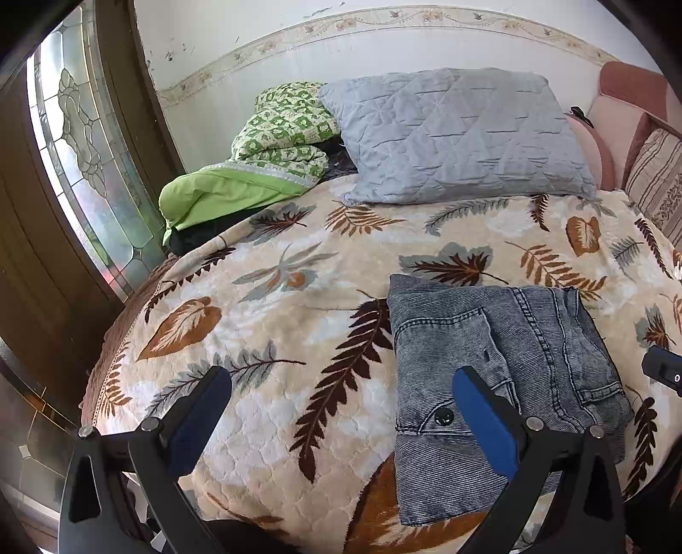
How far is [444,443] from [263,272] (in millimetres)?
370

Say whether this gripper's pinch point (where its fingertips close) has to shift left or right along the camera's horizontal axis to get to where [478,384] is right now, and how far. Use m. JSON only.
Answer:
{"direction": "right", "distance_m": 0.054}

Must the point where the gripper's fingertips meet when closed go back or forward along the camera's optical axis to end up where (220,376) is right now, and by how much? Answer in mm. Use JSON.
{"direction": "back", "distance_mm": 34}

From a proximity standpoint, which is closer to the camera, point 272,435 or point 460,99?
point 272,435

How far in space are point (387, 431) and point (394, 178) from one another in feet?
1.496

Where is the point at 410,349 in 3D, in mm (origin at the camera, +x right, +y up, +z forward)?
(61, -49, 218)

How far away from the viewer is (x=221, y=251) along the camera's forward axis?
1.667ft

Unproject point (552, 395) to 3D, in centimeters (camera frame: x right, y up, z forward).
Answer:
(16.5, -7.9, 14.1)

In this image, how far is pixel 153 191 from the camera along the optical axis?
0.802m

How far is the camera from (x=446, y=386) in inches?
7.17

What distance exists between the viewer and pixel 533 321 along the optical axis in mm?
191

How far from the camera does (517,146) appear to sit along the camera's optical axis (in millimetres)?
410

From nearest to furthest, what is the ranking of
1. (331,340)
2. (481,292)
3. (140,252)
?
1. (481,292)
2. (331,340)
3. (140,252)

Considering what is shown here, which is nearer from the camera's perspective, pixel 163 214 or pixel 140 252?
pixel 163 214

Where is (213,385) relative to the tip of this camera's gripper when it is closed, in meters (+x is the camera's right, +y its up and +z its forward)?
(-0.050, -0.002, -0.040)

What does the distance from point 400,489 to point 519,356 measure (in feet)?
0.449

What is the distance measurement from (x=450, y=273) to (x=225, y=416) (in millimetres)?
334

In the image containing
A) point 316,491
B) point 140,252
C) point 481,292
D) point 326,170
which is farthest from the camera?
point 140,252

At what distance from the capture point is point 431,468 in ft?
0.453

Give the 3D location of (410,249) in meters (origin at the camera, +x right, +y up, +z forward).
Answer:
(0.110, 0.069, 0.396)

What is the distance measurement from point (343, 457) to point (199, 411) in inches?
6.38

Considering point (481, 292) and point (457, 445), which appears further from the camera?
point (481, 292)

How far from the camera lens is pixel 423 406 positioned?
176 mm

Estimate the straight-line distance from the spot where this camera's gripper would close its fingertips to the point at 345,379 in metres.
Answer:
0.132

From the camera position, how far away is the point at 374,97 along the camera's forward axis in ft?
1.560

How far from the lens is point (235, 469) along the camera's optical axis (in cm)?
19.6

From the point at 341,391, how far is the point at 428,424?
100mm
